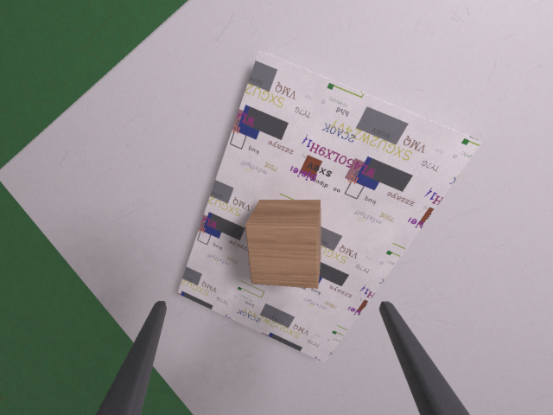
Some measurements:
Camera distance of the surface at (x=545, y=343)? Tell me briefly. From the viewpoint of this photo, the surface at (x=545, y=343) is 29.0 cm away.
Camera distance of the cube located at (x=285, y=243)? Tell me briefly. From the viewpoint of this photo, the cube located at (x=285, y=243) is 21.7 cm away.
Camera distance of the book located at (x=337, y=165)? Tell me briefly. From the viewpoint of this photo, the book located at (x=337, y=165) is 23.9 cm away.
Camera distance of the surface at (x=282, y=30)? Tell me briefly. From the viewpoint of this photo, the surface at (x=282, y=30) is 22.8 cm away.
Camera distance of the surface at (x=96, y=94)? Tell me briefly. From the viewpoint of this photo, the surface at (x=96, y=94) is 26.6 cm away.
Camera distance of the surface at (x=552, y=201)? Tell me briefly. From the viewpoint of this photo, the surface at (x=552, y=201) is 24.6 cm away.
